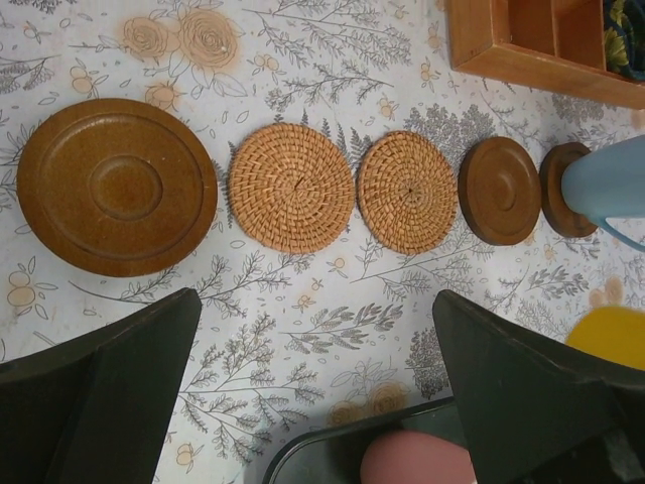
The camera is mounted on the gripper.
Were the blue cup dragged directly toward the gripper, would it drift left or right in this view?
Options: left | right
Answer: left
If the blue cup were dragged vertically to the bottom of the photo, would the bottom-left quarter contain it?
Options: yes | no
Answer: no
